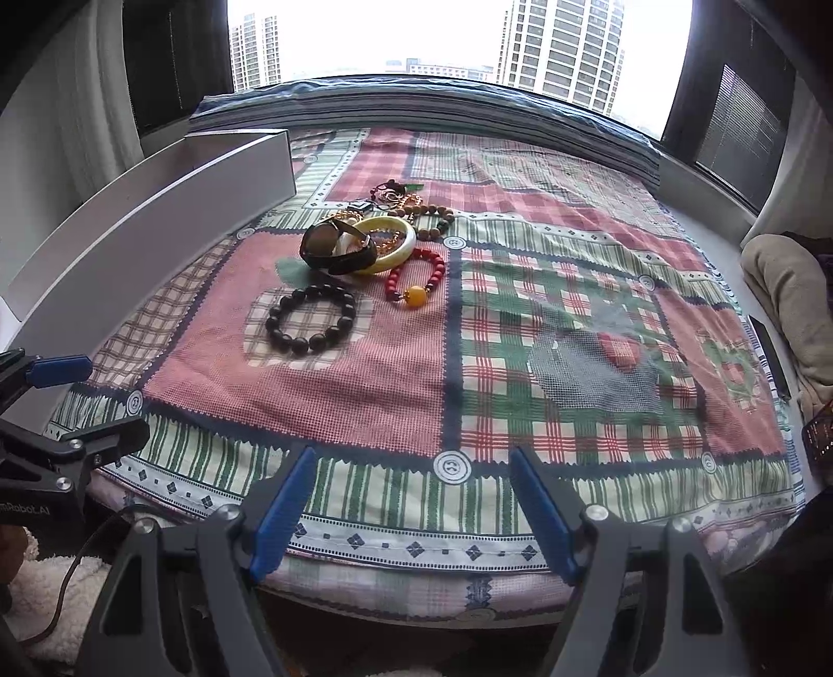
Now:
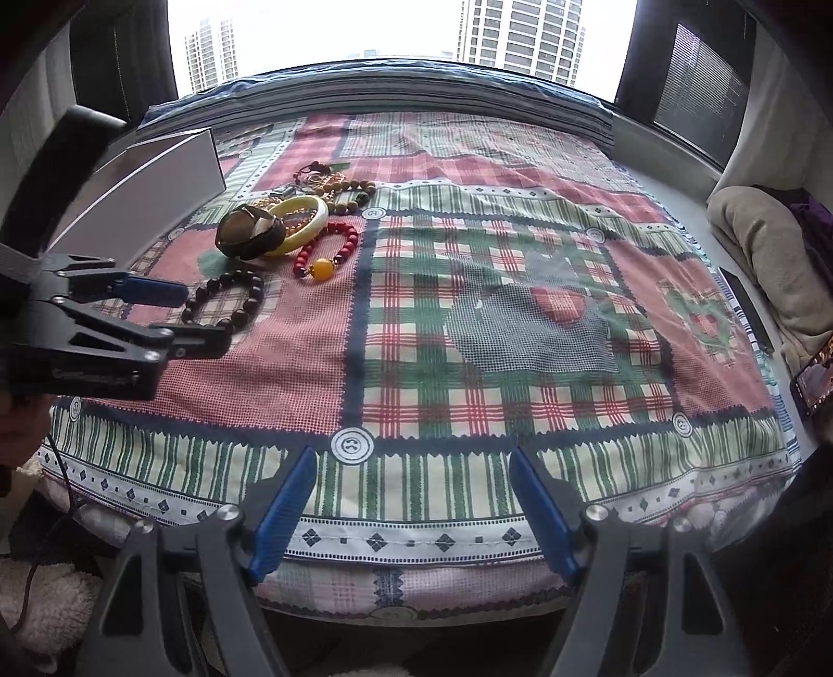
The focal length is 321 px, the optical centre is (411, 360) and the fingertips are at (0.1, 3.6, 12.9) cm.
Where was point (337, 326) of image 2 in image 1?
[434, 354]
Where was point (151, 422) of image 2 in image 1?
[236, 430]
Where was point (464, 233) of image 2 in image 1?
[539, 273]
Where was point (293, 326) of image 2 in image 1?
[391, 350]
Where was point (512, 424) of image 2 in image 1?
[582, 455]
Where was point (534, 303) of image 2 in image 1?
[600, 348]
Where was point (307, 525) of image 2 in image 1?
[412, 538]
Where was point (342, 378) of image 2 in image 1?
[441, 405]
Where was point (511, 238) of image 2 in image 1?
[578, 282]
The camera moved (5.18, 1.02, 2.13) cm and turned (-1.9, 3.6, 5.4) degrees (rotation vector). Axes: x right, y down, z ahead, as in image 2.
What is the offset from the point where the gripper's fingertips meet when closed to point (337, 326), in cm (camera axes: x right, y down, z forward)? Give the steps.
Match in image 1: (434, 354)
Lens distortion: small
Corrected for the turn = (434, 354) rotated by (1.9, -3.6, -5.4) degrees = (413, 342)
Shift in x = 413 - 337 = 76 px
Pixels from centre = 413 - 411 = 2 px
Depth = (focal length · move right - pixels from centre · move ahead) / shift = (321 · 5.18 - 2 · 2.13) / 76 = (1662.78 - 4.26) / 76 = 1658.52 / 76 = 21.8 cm
Right of the camera ≈ -5.2 cm
Down from the camera ≈ -2.4 cm
Offset = (right, down, depth) - fingertips = (-5.2, -2.4, 21.8) - (0.1, 3.6, 12.9) = (-5.3, -6.0, 8.9) cm
Between the fingers? no
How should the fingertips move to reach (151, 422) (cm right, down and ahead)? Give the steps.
Match in image 1: (236, 430)
Lens distortion: too large to triangulate
Depth ≈ 16.0 cm
Right of the camera ≈ -17.5 cm
Down from the camera ≈ 4.1 cm
Offset = (right, down, depth) - fingertips = (-17.5, 4.1, 16.0) - (0.1, 3.6, 12.9) = (-17.6, 0.5, 3.1) cm
Between the fingers? no
